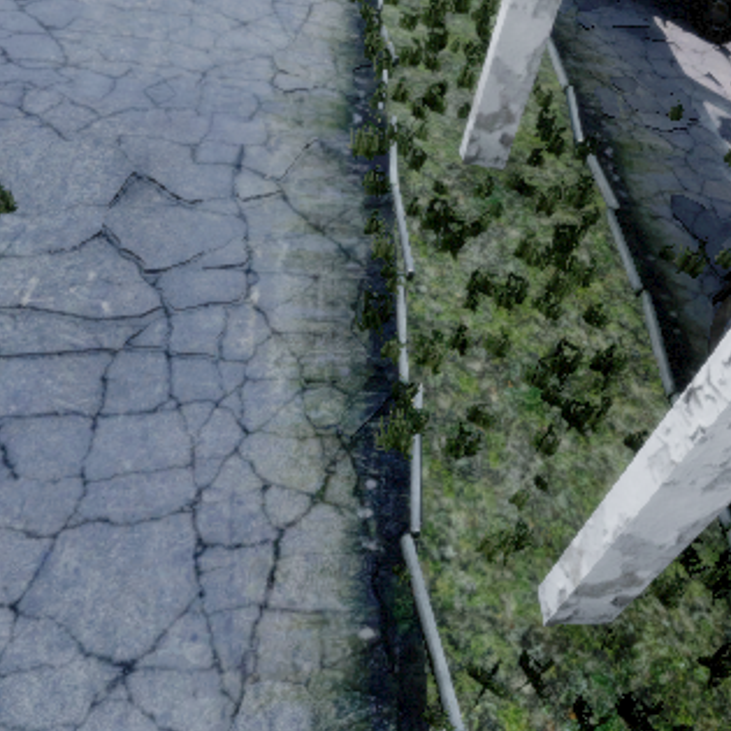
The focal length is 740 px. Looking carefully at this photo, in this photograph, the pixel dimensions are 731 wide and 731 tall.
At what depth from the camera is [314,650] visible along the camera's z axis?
235 inches

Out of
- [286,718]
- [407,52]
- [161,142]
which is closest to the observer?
[286,718]

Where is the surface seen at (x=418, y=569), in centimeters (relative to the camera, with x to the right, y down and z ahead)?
(47, 159, 625)

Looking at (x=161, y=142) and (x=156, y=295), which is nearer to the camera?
(x=156, y=295)

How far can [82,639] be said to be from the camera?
587 centimetres

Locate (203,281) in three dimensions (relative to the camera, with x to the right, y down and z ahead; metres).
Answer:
(-1.61, -0.90, 7.88)

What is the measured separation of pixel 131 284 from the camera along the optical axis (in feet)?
25.3

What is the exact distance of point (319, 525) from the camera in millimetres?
6534

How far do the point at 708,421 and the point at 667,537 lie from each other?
4.66 feet

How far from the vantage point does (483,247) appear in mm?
8834

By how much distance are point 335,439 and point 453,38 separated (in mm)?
8020

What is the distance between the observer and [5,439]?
6.68 meters

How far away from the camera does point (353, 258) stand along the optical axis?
842 cm

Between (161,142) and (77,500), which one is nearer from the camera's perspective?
(77,500)

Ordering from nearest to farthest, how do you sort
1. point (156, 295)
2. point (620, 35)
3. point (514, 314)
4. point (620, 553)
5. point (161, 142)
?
point (620, 553), point (156, 295), point (514, 314), point (161, 142), point (620, 35)

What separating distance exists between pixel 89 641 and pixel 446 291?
4.60 m

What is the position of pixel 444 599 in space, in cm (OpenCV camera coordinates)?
(68, 184, 628)

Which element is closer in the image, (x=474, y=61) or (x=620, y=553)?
(x=620, y=553)

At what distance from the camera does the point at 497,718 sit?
5.81 m

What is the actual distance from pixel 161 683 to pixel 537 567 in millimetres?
2972

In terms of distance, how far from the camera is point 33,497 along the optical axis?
642 centimetres

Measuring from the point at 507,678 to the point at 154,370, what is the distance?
13.2ft

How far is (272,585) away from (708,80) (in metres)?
11.7
